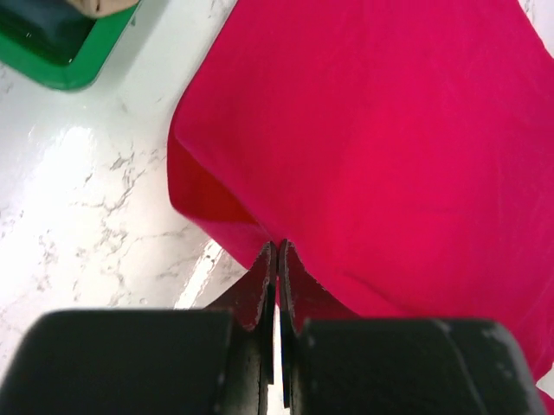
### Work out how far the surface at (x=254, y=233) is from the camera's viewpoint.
289 mm

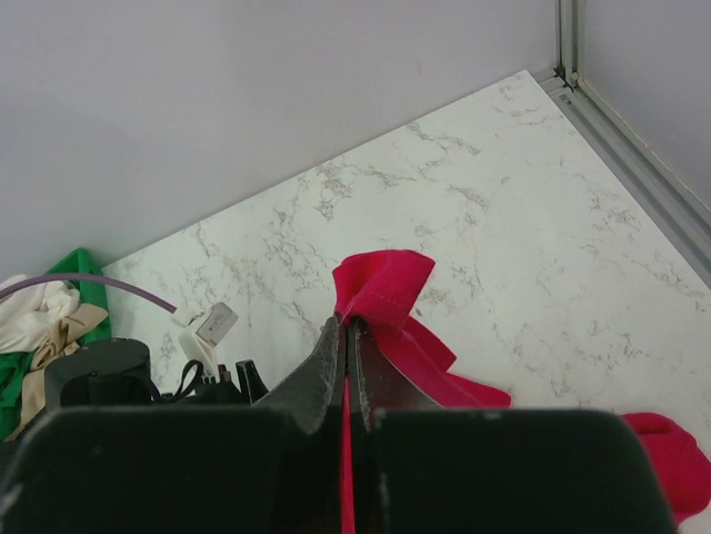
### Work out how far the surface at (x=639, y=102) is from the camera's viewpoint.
547 mm

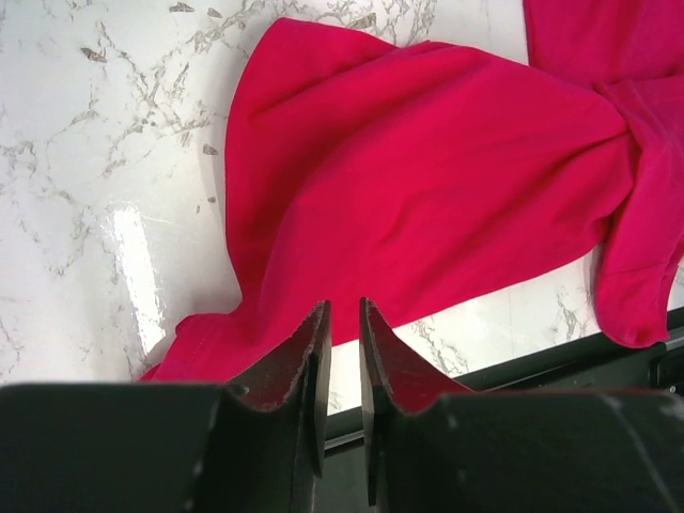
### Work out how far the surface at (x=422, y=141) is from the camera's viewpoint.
308 mm

